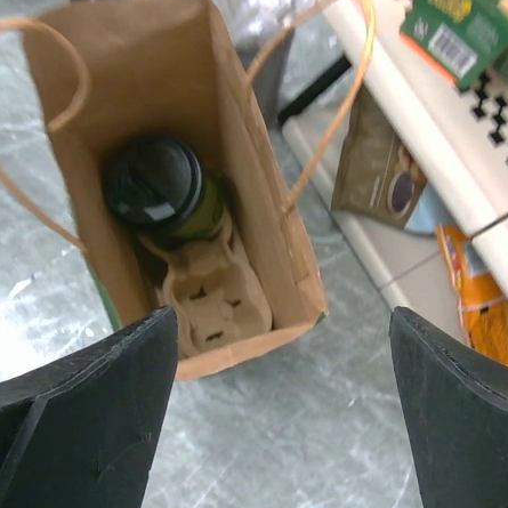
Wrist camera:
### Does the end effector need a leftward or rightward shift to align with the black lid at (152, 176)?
left

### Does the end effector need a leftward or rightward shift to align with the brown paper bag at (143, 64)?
left

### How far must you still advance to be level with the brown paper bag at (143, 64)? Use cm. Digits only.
22.2

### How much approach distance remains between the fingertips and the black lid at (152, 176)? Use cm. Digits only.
21.3

